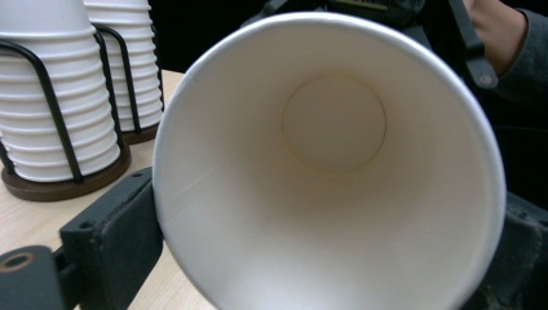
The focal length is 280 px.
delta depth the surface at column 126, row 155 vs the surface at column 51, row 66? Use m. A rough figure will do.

~0.09 metres

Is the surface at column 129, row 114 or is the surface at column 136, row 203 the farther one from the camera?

the surface at column 129, row 114

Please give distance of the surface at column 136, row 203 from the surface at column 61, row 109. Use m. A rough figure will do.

~0.21 metres

